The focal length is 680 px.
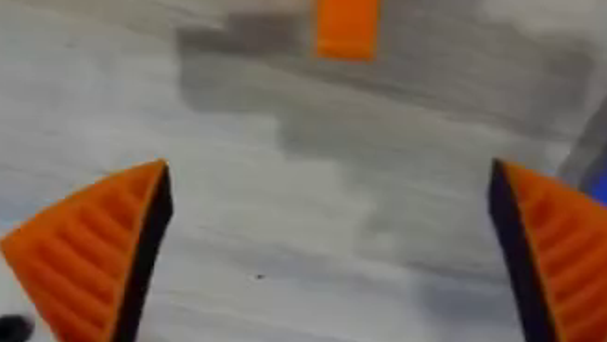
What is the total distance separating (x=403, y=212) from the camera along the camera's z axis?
0.35 metres

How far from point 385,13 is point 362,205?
0.10 meters

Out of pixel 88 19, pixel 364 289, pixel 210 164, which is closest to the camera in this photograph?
pixel 88 19

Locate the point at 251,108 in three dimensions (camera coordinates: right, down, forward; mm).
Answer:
(-25, -30, 326)

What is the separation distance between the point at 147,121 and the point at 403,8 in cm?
13.3

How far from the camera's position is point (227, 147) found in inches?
13.22

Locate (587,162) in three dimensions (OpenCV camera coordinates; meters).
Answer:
(0.144, -0.004, 0.339)

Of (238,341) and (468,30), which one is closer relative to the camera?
(468,30)

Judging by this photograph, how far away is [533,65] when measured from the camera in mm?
316

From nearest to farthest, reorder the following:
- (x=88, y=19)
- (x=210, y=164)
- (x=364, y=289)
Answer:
(x=88, y=19) < (x=210, y=164) < (x=364, y=289)

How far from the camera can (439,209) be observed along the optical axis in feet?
1.15

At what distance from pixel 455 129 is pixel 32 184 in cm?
21.3

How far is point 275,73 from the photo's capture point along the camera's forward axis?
0.32m

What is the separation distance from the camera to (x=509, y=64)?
0.32m

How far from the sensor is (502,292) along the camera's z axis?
1.234 ft

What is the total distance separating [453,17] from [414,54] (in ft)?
0.08

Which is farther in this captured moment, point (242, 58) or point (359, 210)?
point (359, 210)

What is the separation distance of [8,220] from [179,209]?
0.09m

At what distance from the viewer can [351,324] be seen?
15.19 inches

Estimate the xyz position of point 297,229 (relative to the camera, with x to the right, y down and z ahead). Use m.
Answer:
(-0.003, 0.031, 0.357)

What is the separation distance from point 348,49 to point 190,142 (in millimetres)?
133

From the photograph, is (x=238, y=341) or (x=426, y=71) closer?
(x=426, y=71)

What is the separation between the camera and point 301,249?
14.28 inches
